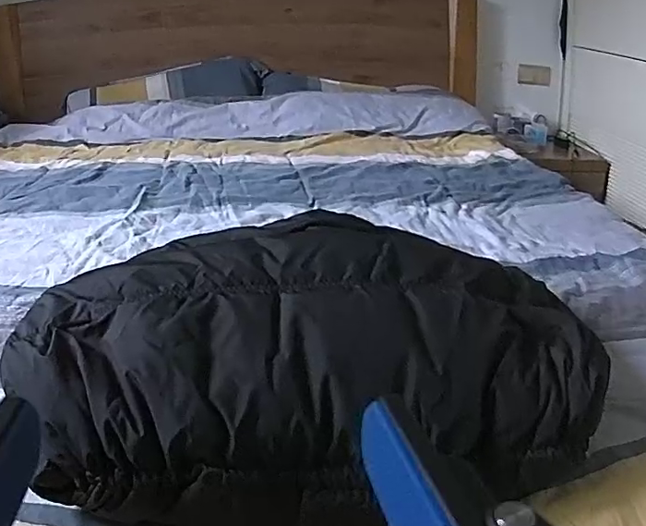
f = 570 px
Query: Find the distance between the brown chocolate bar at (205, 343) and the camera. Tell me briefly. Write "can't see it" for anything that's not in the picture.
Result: can't see it
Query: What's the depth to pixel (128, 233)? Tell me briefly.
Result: Pixel (128, 233) sits about 0.95 metres away.
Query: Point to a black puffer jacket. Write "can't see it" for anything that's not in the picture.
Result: (304, 371)
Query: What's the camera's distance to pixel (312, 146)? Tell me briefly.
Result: Depth: 1.56 metres.
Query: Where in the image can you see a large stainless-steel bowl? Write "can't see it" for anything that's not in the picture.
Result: can't see it
